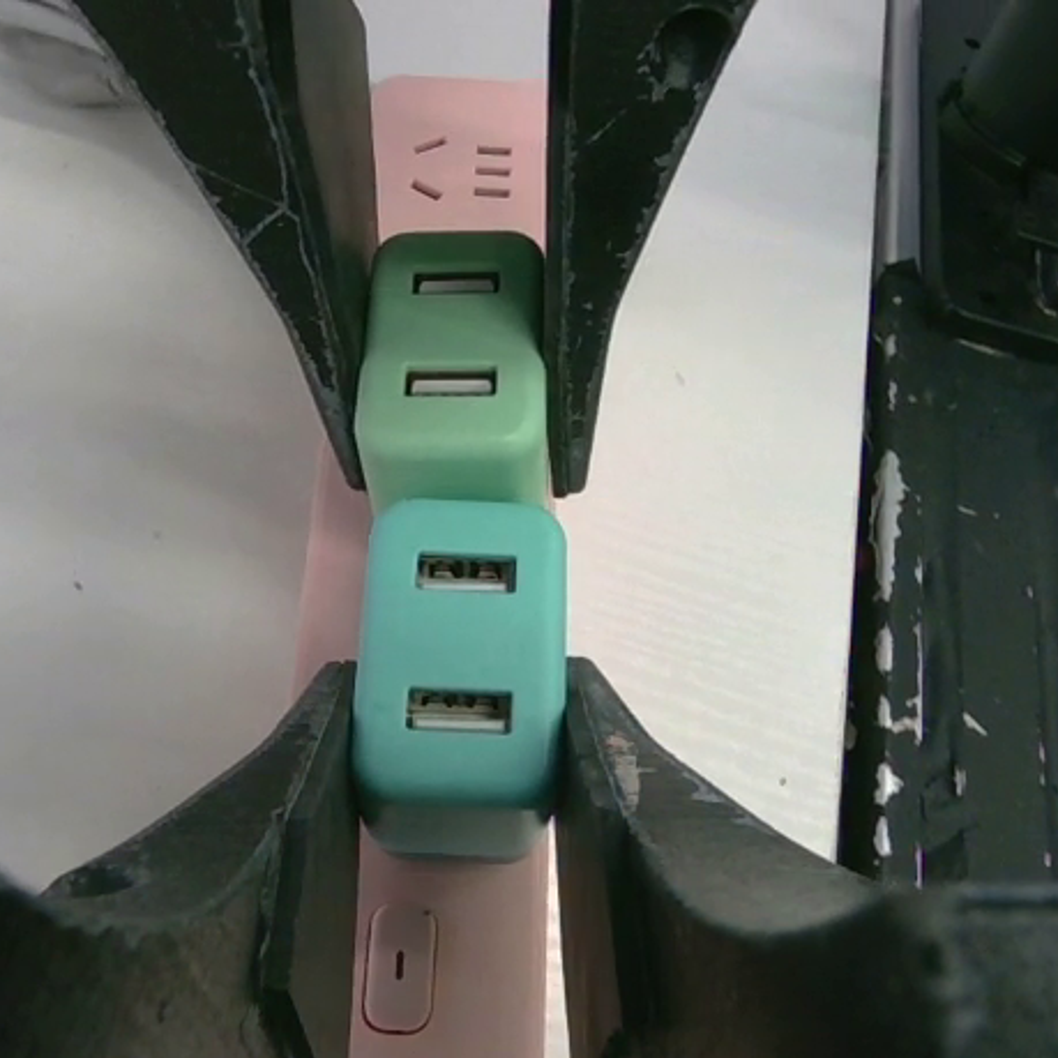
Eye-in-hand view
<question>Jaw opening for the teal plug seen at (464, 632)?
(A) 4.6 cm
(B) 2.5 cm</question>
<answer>B</answer>
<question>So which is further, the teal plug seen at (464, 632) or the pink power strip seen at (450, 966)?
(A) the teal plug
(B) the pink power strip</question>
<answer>B</answer>
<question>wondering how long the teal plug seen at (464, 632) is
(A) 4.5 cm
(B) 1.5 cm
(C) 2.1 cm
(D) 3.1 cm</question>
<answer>A</answer>
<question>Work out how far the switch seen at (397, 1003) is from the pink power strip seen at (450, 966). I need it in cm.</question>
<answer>0.9 cm</answer>
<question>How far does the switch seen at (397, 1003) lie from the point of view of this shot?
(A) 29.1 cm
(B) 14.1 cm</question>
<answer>B</answer>
